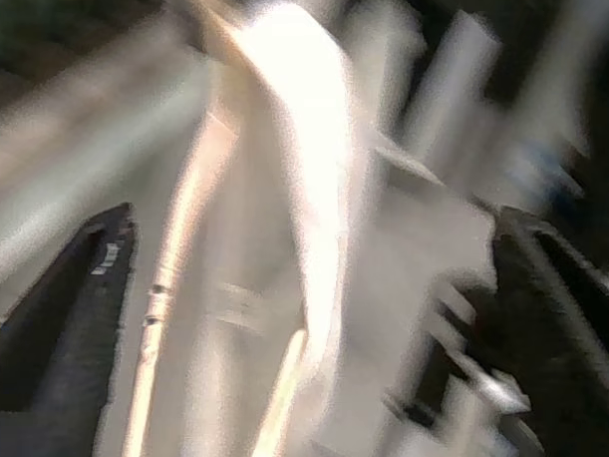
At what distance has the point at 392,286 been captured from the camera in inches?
53.68

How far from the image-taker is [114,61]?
124.7cm

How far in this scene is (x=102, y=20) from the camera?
118.9cm

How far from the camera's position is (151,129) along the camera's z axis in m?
1.390

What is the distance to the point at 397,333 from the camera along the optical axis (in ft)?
4.167

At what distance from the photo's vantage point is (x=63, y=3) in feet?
3.552

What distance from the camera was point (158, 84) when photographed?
1.266 metres

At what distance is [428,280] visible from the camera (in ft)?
4.576
